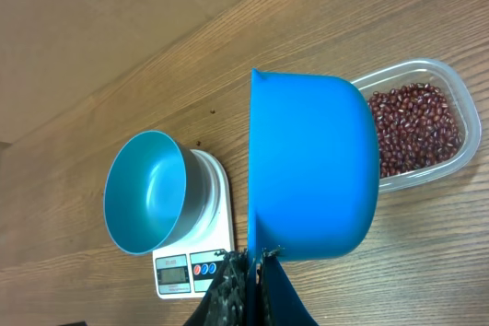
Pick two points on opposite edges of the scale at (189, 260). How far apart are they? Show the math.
True size ≈ 20.4 cm
Edges: (175, 297), (223, 169)
Size in pixels = √((223 - 175)² + (297 - 169)²) = 137 px
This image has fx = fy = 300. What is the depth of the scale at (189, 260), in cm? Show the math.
Distance = focal length · true size / size in pixels = 300 · 20.4 / 137 = 44.7 cm
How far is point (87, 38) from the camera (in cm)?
56.7
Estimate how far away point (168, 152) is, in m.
0.45
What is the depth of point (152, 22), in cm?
55.1
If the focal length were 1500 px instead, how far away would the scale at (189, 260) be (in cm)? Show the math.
Distance = focal length · true size / size in pixels = 1500 · 20.4 / 137 = 223.4 cm
